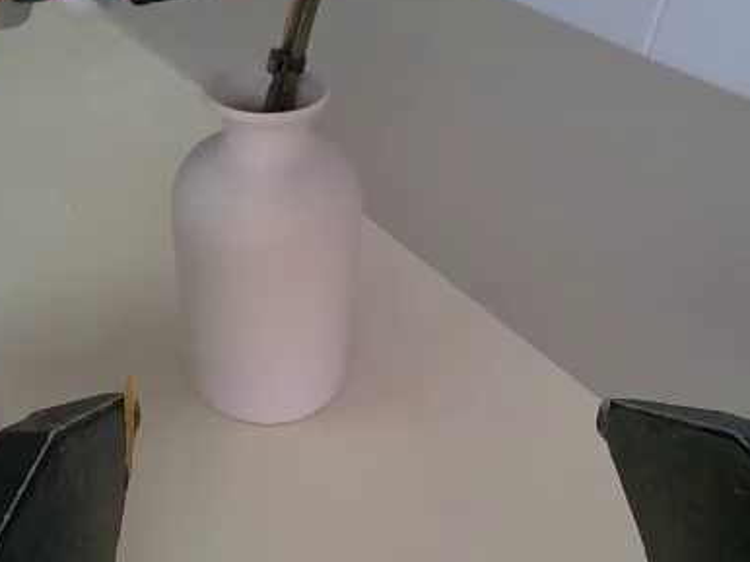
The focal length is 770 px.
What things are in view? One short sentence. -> A pale vase holding stems stands on a light surface by a wall, with two dark gripper fingers at the edges.
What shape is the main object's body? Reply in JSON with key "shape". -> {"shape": "cylindrical"}
teleop here, will the narrow-necked vase @ (269,267) fit between the pads at 33 mm open? -> no
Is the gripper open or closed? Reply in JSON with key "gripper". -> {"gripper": "open"}
How much distance separates the camera from the narrow-necked vase @ (269,267)? I need it in mm. Use a full sentence. -> Along the camera's viewing axis, the narrow-necked vase @ (269,267) is 288 mm out.
